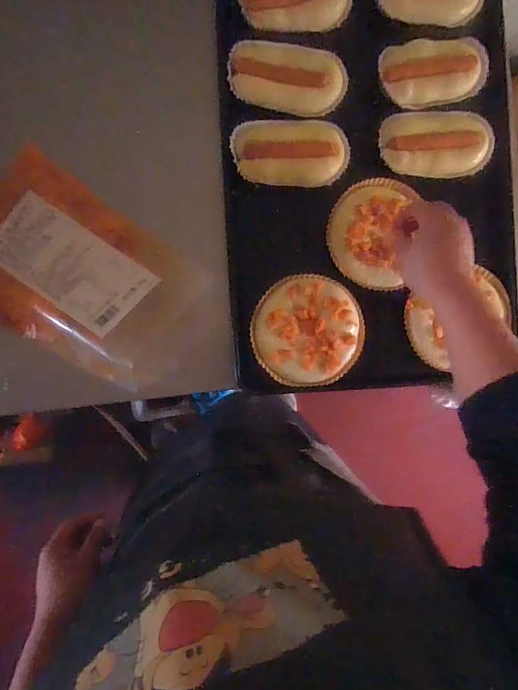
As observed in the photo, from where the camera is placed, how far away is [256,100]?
0.576 meters

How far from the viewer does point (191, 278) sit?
2.112 feet

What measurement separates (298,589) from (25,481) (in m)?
0.995

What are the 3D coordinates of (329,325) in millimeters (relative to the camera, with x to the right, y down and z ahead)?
(95, -26, 555)

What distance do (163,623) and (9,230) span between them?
0.484m

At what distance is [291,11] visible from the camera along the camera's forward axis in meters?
0.580

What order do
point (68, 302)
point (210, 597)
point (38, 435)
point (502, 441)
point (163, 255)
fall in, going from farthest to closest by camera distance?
1. point (38, 435)
2. point (163, 255)
3. point (68, 302)
4. point (502, 441)
5. point (210, 597)

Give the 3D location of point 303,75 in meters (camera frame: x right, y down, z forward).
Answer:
(0.059, -0.354, 0.559)

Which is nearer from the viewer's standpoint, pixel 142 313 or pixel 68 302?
pixel 68 302

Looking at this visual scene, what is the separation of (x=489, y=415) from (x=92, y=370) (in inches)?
17.06

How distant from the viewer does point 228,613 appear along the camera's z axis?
24.0 centimetres

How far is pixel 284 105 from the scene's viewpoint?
1.899 ft

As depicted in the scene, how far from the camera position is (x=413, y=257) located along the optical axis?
0.476 m

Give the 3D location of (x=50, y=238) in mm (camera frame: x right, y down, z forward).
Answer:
(-250, -127, 519)

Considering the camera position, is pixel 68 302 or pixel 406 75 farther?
pixel 406 75

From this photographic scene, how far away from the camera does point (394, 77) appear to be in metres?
0.585

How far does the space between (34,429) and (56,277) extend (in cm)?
64.8

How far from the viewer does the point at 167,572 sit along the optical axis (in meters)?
0.279

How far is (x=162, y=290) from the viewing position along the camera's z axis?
0.622 metres

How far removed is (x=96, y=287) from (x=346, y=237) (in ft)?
1.069

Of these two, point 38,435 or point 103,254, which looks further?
point 38,435

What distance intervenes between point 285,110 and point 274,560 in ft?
1.834

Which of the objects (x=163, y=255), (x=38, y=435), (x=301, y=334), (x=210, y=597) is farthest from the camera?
(x=38, y=435)
